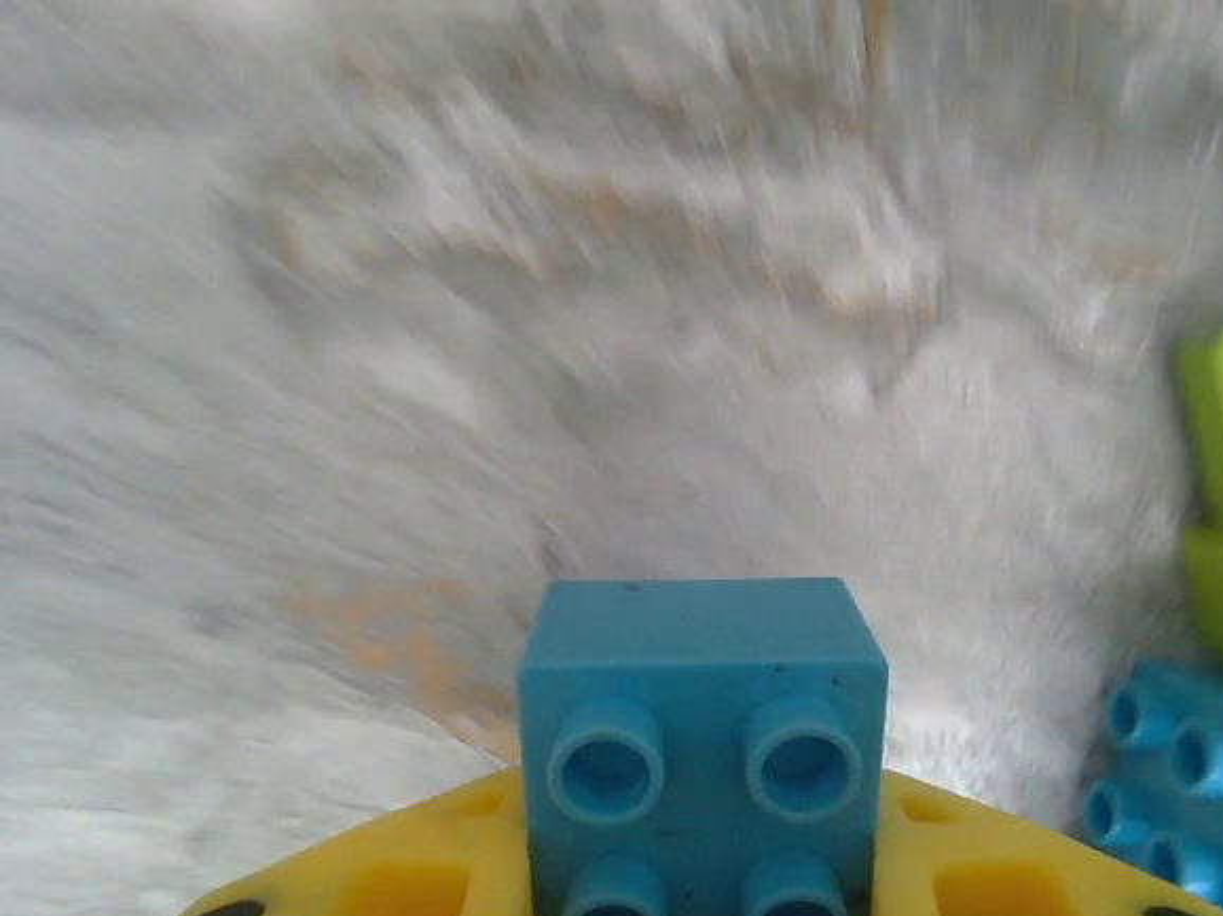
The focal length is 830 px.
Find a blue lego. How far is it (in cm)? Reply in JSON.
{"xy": [703, 718], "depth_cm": 7.0}
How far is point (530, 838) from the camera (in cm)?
7.2
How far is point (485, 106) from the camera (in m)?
0.119
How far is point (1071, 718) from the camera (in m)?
0.134
